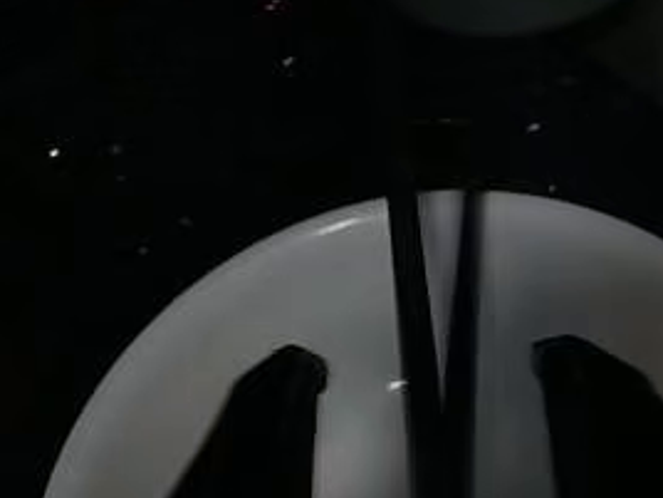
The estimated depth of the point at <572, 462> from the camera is 8.7 cm.
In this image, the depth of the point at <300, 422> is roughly 9.3 cm.
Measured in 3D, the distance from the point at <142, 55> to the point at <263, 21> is 4.8 cm.
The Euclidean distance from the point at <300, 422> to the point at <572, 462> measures 2.5 cm.
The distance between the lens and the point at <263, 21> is 37.7 cm.
